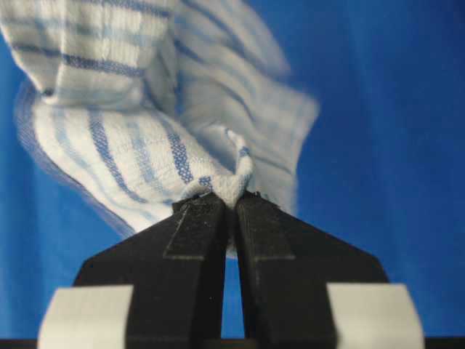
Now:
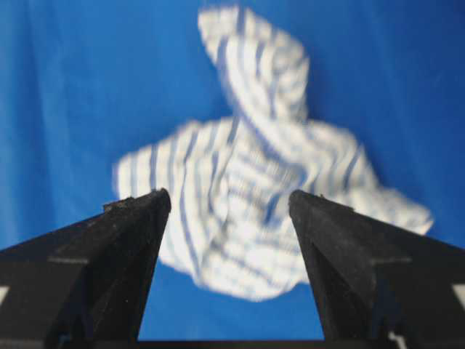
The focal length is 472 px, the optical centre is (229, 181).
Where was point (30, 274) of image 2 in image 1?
on the gripper
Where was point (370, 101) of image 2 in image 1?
[354, 165]
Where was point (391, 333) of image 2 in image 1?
on the gripper
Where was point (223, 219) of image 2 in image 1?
hidden
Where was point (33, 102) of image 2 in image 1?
[27, 156]
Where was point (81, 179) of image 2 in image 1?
[70, 235]
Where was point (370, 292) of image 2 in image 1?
on the gripper
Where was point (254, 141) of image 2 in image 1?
hidden
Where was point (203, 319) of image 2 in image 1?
out of view
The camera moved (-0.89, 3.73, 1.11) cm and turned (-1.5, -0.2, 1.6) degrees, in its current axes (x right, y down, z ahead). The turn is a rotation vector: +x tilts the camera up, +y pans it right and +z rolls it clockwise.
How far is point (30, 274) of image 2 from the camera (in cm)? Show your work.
In image 1: it moves with the camera, so can't triangulate
Estimated depth ≈ 8.0 cm
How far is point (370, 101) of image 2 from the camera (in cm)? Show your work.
In image 1: (354, 165)
Lens distortion: small
Without the rotation = (354, 165) rotated by (1.5, 0.2, -1.6) degrees = (355, 149)
Parallax in y = 149 - 101 = 48 px
Pixels from centre = 149 - 181 = -32 px
Depth = (focal length × move down - pixels from centre × move ahead) / parallax = (472 × 3.73 - (-32) × 1.11) / 48 = (1760.56 - (-35.52)) / 48 = 1796.08 / 48 = 37.4 cm
